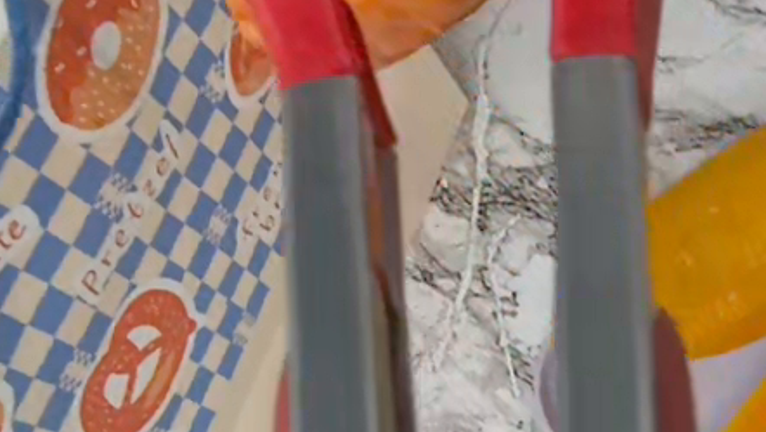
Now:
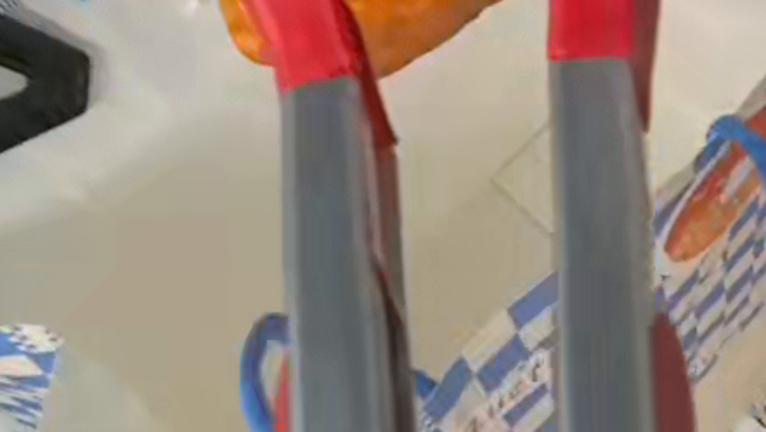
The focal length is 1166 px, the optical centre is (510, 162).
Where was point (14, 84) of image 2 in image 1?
out of view
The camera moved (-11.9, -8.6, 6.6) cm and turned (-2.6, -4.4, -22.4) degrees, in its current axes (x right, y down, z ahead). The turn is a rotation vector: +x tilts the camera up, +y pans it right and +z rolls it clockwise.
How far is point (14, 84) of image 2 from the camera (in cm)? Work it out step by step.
Match in image 1: out of view, so can't triangulate
Depth by eye ≈ 27.4 cm
